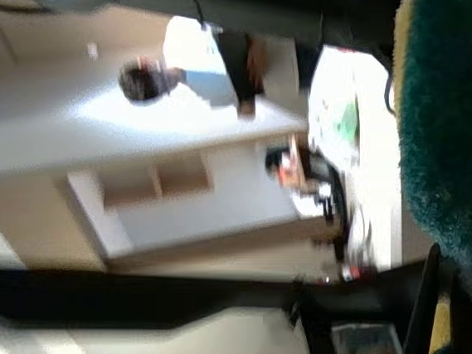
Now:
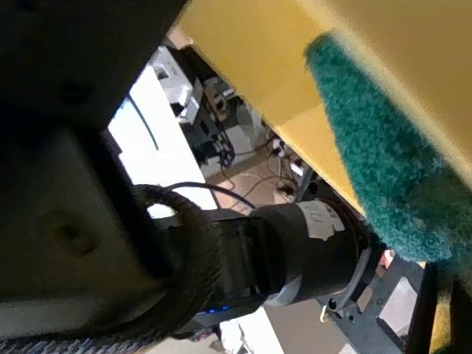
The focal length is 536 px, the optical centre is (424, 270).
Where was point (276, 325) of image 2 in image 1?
[404, 230]
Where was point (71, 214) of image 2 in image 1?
out of view
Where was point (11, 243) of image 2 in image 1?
out of view
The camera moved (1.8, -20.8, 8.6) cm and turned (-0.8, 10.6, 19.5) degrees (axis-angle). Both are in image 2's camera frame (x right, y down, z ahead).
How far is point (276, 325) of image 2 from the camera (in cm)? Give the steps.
In image 1: (404, 230)
Lens distortion: small
With the camera's turn undone = (404, 230) rotated by (0.8, -10.6, -19.5) degrees = (291, 248)
Disparity in y = 248 - 325 = -77 px
Pixels from centre = 248 - 270 = -22 px
Depth = (focal length × move down - pixels from centre × move ahead) / disparity = (536 × (-20.8) - (-22) × 8.6) / (-77) = (-11148.8 - (-189.2)) / (-77) = -10959.6 / (-77) = 142.3 cm
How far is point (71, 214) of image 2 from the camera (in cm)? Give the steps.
In image 1: out of view, so can't triangulate
Depth by eye ≈ 11.4 cm
